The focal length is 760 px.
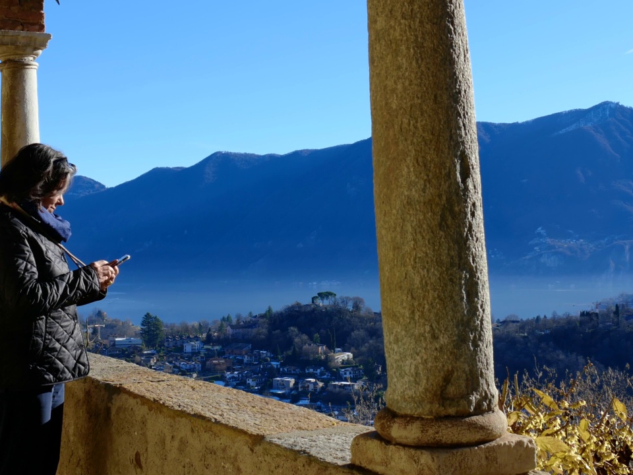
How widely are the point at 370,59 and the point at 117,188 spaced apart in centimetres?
6518

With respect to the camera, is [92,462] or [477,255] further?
[92,462]

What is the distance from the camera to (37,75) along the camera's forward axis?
13.7 ft

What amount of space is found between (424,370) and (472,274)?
23 cm

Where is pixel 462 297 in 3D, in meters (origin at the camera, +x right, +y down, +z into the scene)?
(0.31, 0.13, 1.62)

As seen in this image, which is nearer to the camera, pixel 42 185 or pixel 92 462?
pixel 42 185

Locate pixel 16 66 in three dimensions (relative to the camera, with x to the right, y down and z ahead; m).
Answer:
(-1.63, -0.93, 4.05)

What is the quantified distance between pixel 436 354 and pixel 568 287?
2046 inches

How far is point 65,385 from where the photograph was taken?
9.94 ft

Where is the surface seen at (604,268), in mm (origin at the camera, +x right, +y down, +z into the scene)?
(20074, 2137, 53828)

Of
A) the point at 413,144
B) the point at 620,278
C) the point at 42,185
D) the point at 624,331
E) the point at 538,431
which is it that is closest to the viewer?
the point at 413,144

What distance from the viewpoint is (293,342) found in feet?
61.5

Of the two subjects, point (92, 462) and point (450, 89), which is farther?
point (92, 462)

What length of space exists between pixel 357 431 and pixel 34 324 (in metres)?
0.99

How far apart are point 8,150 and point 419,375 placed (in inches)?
118

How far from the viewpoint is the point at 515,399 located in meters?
3.88

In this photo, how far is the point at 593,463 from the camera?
3356mm

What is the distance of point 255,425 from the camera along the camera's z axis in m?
2.18

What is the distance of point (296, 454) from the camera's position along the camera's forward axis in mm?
1876

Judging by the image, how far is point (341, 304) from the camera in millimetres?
22323

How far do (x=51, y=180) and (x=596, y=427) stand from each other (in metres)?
2.93

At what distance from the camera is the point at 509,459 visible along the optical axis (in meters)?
1.64

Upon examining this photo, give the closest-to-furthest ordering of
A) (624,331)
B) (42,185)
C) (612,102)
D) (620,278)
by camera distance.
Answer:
(42,185), (624,331), (620,278), (612,102)
